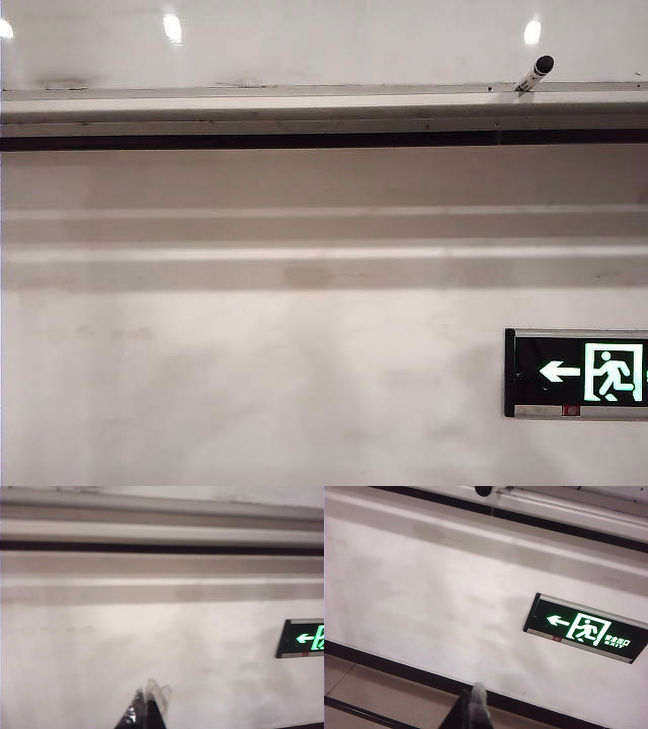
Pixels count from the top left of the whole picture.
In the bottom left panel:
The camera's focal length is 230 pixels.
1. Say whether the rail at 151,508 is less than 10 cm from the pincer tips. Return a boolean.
False
